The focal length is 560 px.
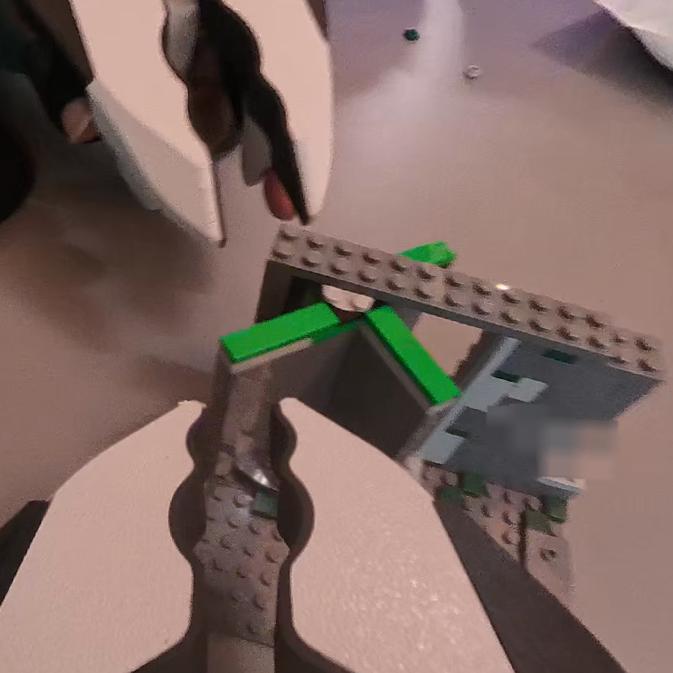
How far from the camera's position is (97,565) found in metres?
0.07

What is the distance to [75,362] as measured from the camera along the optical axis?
8.25 inches

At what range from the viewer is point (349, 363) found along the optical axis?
170mm

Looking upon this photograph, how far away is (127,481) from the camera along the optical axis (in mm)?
91

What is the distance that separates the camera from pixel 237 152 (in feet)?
1.05

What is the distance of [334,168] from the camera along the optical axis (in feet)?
1.09

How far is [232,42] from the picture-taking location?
197mm

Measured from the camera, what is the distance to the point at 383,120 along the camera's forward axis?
0.37 meters
